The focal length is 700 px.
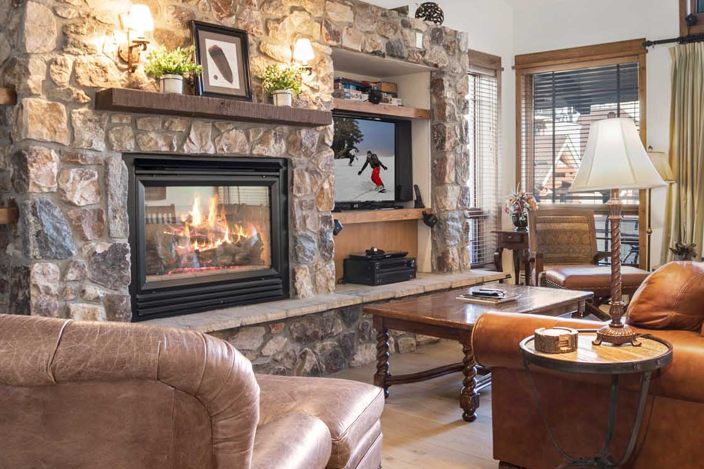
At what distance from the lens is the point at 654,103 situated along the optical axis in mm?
6050

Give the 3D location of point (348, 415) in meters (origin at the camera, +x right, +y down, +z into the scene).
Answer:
(0.00, 0.56, 2.24)

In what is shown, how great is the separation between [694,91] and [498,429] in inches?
168

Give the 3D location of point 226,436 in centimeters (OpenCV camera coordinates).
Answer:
(-23, 39, 145)

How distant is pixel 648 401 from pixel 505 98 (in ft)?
17.7

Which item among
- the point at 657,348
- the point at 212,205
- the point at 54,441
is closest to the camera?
the point at 54,441

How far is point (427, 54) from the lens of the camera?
501cm

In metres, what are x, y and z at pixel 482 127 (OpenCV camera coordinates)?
(1.35, -1.11, 7.03)

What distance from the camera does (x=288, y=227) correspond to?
14.3 feet

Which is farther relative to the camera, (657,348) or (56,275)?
(56,275)

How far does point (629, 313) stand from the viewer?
93.6 inches

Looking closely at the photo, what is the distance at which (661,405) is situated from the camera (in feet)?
7.21

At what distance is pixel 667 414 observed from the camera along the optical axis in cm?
219

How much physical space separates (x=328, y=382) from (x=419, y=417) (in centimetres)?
116

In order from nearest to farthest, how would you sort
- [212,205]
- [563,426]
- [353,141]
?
1. [563,426]
2. [212,205]
3. [353,141]

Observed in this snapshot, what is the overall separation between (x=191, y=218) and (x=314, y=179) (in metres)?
0.80

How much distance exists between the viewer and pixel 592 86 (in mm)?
6635

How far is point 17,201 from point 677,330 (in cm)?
286

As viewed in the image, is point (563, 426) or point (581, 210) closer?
point (563, 426)

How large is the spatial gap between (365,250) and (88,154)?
6.66 ft

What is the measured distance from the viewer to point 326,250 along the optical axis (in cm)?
448

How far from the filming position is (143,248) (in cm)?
374

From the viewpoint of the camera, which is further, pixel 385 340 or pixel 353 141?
pixel 353 141
